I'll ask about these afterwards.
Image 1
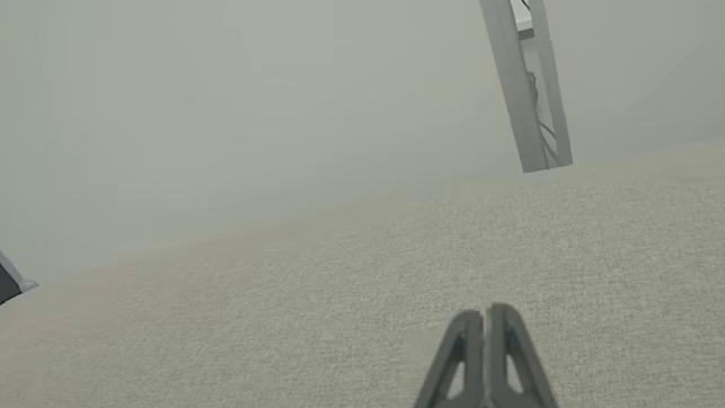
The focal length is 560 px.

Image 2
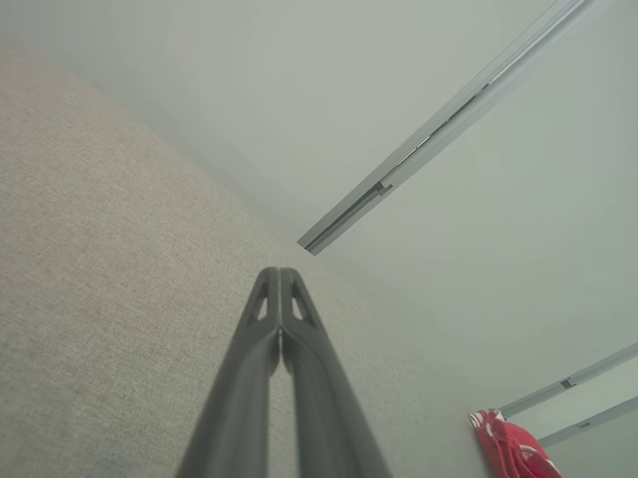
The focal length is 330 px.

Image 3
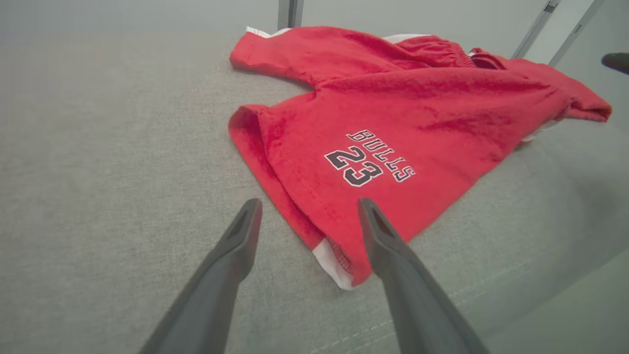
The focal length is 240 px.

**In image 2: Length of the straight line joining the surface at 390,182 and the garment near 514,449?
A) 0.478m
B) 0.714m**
A

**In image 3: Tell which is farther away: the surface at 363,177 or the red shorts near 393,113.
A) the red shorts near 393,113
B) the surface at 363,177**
A

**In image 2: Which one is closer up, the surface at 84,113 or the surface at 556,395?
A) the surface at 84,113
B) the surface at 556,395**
A

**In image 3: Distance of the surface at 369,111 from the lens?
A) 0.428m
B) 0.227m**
B

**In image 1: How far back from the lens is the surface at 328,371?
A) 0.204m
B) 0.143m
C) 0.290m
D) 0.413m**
C

